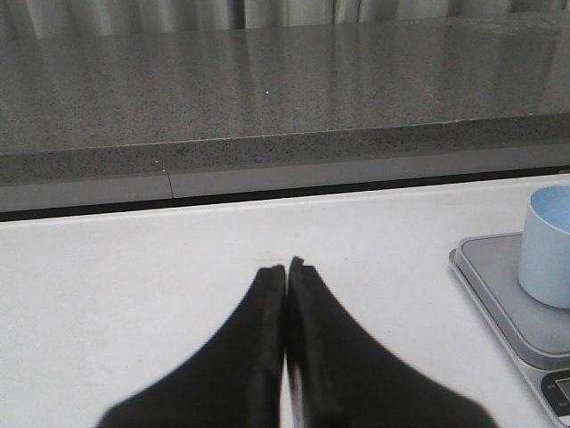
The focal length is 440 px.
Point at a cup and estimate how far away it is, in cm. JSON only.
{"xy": [545, 250], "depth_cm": 33.9}
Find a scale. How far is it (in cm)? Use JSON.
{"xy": [531, 329], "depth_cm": 34.8}
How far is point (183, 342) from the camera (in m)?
0.40
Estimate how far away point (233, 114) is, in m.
0.60
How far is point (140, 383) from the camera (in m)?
0.36
